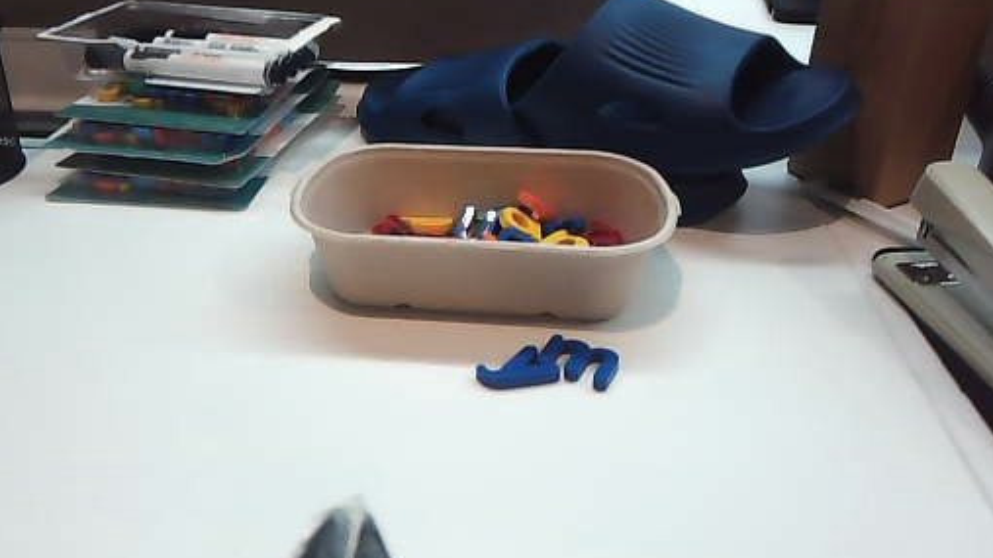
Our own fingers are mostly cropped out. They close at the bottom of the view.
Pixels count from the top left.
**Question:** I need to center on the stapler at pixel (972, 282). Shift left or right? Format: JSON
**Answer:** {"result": "right"}

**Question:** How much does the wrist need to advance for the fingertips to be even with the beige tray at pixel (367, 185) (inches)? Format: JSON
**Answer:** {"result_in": 14.5}

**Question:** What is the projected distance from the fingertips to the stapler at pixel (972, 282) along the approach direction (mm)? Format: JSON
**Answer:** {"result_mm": 268}

